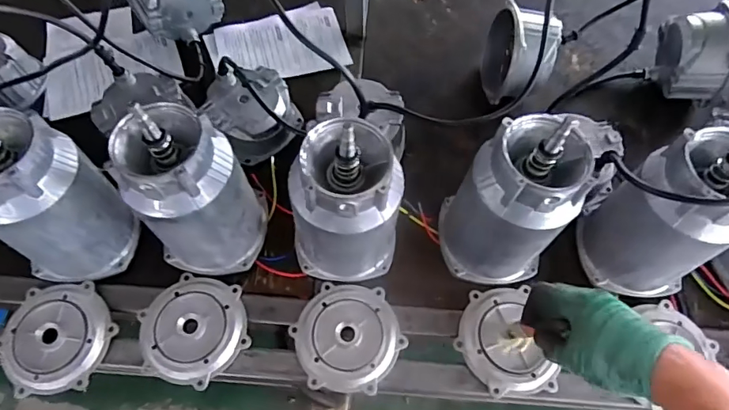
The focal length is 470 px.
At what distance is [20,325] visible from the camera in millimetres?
574

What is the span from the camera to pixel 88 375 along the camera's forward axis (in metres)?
0.568

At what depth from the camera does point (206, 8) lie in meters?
0.758

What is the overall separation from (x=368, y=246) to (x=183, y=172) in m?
0.207

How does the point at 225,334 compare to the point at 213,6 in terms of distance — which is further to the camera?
the point at 213,6

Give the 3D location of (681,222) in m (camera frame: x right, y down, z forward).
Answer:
(0.322, 0.018, 0.479)

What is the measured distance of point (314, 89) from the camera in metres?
0.732

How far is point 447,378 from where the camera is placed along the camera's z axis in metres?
0.573

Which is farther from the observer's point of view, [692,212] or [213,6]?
[213,6]

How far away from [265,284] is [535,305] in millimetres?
335

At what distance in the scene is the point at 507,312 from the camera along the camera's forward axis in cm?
58.2

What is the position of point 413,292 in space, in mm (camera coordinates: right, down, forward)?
(67, 120, 647)

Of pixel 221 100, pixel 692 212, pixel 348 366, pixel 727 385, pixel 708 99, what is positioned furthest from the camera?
pixel 708 99

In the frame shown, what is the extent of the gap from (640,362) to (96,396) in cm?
142.4

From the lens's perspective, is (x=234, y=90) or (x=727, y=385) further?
(x=234, y=90)

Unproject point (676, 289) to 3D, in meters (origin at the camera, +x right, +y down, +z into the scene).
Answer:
(0.403, 0.109, 0.610)

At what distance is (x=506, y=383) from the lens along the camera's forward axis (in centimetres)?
55.9

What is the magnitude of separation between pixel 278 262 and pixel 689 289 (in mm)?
544

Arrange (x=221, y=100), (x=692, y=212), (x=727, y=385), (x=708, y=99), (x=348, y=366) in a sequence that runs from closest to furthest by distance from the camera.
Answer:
1. (x=727, y=385)
2. (x=692, y=212)
3. (x=348, y=366)
4. (x=221, y=100)
5. (x=708, y=99)

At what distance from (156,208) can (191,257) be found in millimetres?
127

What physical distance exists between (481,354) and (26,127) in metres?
0.545

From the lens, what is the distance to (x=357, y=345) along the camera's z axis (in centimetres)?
56.9

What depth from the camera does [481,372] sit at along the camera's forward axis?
560 millimetres
